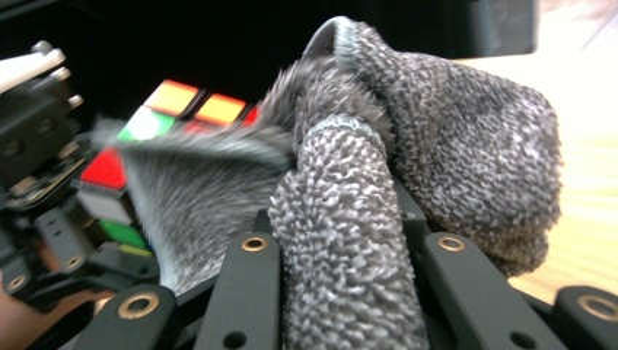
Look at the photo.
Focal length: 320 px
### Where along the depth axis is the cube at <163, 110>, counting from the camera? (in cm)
Roughly 12.5 centimetres.

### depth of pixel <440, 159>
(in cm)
Roughly 9.7 centimetres.

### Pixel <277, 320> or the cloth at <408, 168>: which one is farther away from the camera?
The cloth at <408, 168>.

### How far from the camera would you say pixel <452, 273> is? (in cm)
Roughly 6.2 centimetres.

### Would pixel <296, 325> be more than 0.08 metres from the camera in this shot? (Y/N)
N.

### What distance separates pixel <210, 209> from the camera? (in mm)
Roughly 98 millimetres.

